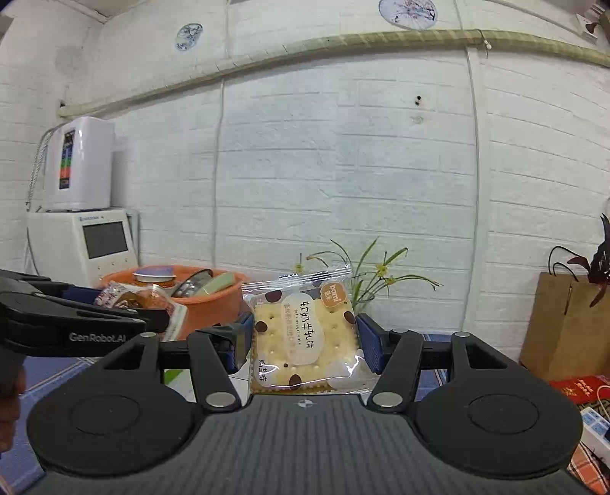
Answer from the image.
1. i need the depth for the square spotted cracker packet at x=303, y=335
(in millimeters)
Roughly 129 millimeters
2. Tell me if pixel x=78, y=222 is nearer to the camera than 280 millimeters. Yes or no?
No
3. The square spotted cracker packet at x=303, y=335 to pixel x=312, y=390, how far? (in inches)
Roughly 1.1 inches
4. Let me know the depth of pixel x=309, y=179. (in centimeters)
Roughly 66.5 centimeters
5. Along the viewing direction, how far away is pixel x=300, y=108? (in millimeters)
Roughly 648 millimeters
